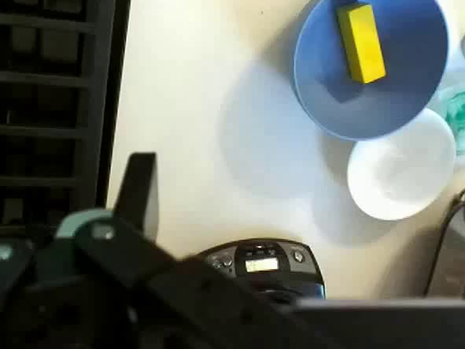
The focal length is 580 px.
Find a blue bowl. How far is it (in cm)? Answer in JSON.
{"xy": [406, 57], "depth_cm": 57.4}
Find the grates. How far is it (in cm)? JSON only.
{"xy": [29, 127], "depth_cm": 52.7}
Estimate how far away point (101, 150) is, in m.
0.580
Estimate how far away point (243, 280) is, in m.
0.604
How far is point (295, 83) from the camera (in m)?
0.557
